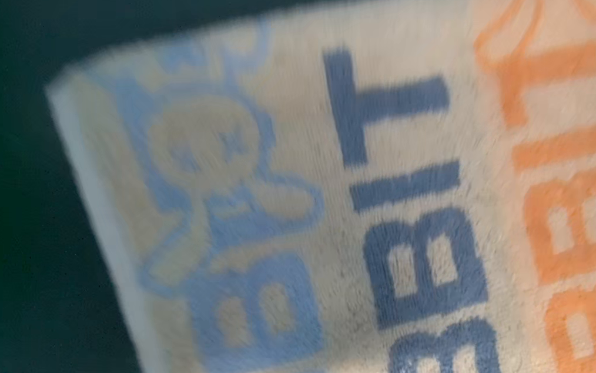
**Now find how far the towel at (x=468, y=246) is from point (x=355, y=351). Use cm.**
The distance is about 5.5 cm.

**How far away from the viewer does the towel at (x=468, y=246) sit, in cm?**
13.8 cm from the camera.

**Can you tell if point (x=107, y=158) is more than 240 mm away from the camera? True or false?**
False.

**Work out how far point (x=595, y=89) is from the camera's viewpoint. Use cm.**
About 14.1 cm.

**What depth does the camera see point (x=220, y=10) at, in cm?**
Depth: 14.7 cm.

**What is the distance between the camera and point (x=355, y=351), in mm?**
Roughly 136 mm.

